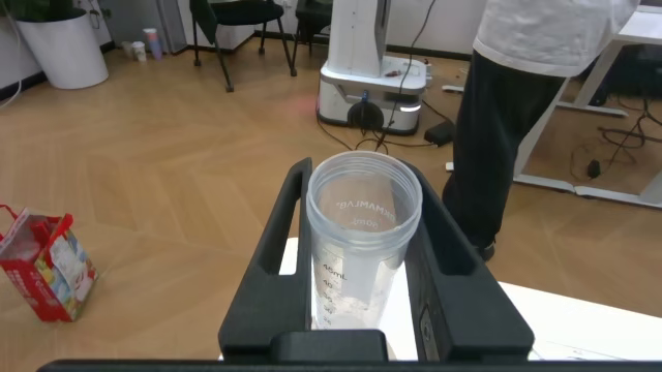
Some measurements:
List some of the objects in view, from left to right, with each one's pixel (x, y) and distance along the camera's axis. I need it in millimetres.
white plant pot: [68, 53]; 2031 mm
white robot base: [400, 109]; 1774 mm
black power adapter: [442, 133]; 1811 mm
white desk: [564, 328]; 310 mm

